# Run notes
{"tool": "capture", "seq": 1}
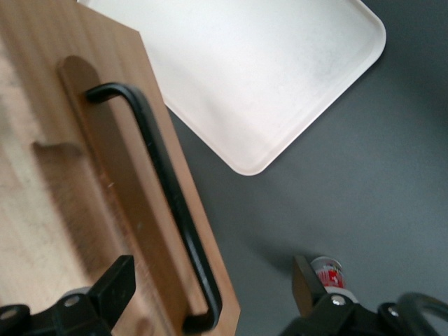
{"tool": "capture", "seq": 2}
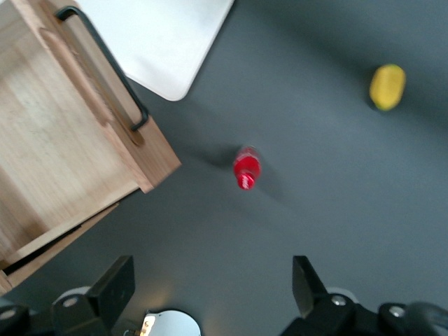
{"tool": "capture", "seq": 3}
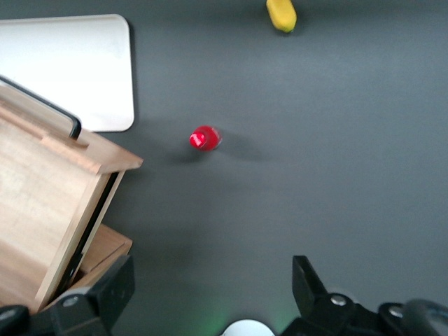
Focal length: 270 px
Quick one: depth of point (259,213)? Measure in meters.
0.670 metres
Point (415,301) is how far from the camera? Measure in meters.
0.095 metres
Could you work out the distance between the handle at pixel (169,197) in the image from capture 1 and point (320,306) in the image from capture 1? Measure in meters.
0.096 metres
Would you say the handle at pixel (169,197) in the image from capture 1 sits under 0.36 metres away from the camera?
yes
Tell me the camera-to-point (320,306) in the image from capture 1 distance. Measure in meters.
0.093 metres
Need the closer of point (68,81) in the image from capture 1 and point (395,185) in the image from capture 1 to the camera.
point (68,81) in the image from capture 1
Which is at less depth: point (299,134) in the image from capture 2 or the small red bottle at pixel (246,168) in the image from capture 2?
the small red bottle at pixel (246,168) in the image from capture 2
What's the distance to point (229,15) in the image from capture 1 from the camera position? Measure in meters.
0.365 metres
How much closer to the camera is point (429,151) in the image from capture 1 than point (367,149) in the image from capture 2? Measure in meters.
0.240 metres
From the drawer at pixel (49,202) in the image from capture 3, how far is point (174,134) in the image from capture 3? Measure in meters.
0.298 metres
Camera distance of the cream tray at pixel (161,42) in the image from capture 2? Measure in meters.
0.569 metres
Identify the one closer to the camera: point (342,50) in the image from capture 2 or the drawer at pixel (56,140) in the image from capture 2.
the drawer at pixel (56,140) in the image from capture 2
